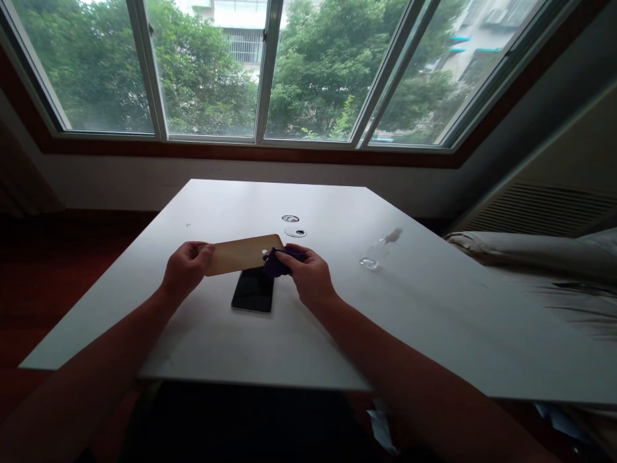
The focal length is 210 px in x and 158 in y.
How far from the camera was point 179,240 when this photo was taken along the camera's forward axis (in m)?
0.50

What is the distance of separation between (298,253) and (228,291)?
173 millimetres

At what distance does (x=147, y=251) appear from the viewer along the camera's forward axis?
0.43 meters

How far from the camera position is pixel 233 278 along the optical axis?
1.358ft

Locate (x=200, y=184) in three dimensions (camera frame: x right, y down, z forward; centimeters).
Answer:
(-51.9, -30.9, 90.4)

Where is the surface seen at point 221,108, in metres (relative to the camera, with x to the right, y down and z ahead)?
(-2.496, -4.821, 5.571)

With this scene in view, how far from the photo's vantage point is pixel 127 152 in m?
1.42

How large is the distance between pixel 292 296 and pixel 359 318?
4.87 inches

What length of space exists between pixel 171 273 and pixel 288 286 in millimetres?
239

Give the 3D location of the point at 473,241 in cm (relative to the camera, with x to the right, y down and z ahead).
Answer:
(86.7, 7.5, 153.8)

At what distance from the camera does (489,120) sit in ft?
6.51

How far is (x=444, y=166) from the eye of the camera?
2456 millimetres

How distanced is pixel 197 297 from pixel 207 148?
1.86 meters

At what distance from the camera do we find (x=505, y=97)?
1.90 meters

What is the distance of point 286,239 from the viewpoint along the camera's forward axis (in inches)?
23.81

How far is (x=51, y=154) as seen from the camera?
106.6 centimetres
